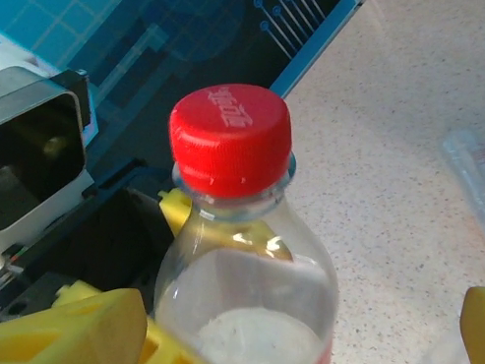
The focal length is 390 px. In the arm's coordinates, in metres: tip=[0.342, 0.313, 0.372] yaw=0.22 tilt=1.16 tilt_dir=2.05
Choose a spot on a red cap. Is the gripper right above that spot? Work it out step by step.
Red cap: pixel (230, 134)
Going straight down, the gripper lands: below the image
Gap right in the image ≈ 0.003 m
Gap up in the image ≈ 0.028 m
Image right, in the arm's axes = (cos(yaw), sin(yaw)) = (cos(0.22), sin(0.22)) = (0.976, 0.218)
Image up, in the arm's axes = (-sin(yaw), cos(yaw)) = (-0.218, 0.976)
Move = gap right * image right + gap up * image up = 0.003 * (0.976, 0.218) + 0.028 * (-0.218, 0.976) = (-0.003, 0.028) m
Target = tip + move = (0.342, 0.313) + (-0.003, 0.028) = (0.339, 0.341) m
Length of the move = sqrt((-0.003)^2 + 0.028^2) = 0.028 m
Lined up (within 0.02 m)? 0.028 >= 0.02, so no
